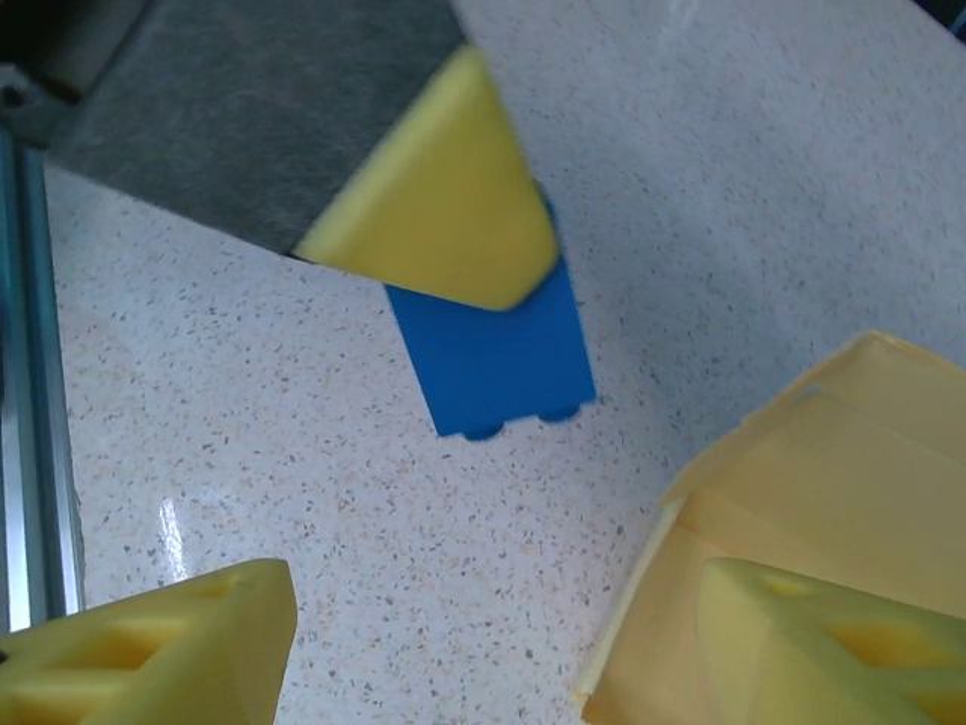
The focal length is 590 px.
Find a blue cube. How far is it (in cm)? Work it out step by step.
Position in the image: (492, 357)
Edge pixels: (413, 368), (582, 327)
Size in the image = sqrt((582 - 413)**2 + (368 - 327)**2) = 174 px
Real size ~ 3.1 cm
Distance = focal length * real size / size in the image = 590 * 3.1 / 174 = 10.5 cm
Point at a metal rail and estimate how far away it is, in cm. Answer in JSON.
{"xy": [21, 378], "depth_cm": 33.1}
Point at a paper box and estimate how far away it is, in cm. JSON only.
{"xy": [817, 484], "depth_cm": 21.7}
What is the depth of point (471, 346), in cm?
10.4
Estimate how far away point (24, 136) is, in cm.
7.6
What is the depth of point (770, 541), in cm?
26.9
